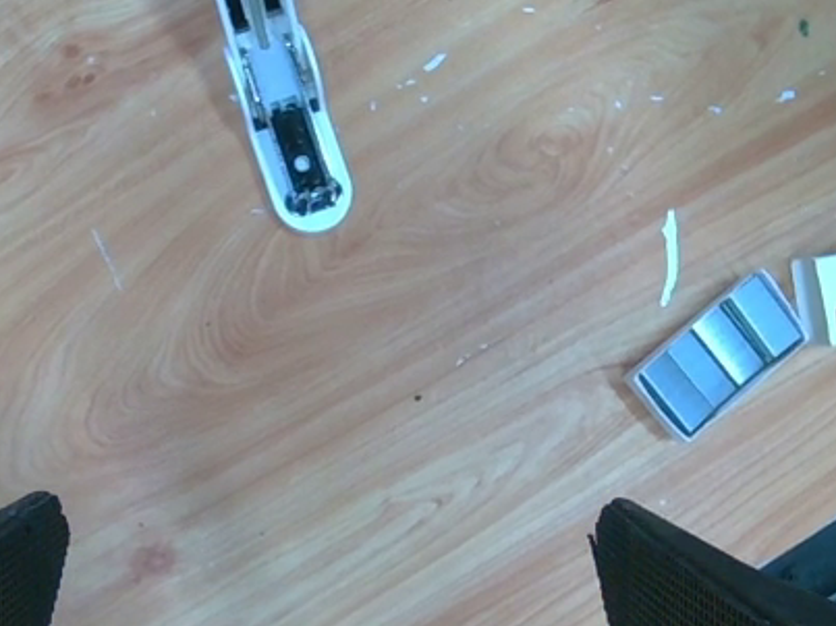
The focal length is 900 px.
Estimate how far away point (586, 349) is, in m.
0.312
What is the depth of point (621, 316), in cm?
31.3
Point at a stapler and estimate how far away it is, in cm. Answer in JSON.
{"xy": [268, 52], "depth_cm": 28.3}
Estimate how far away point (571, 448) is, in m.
0.312
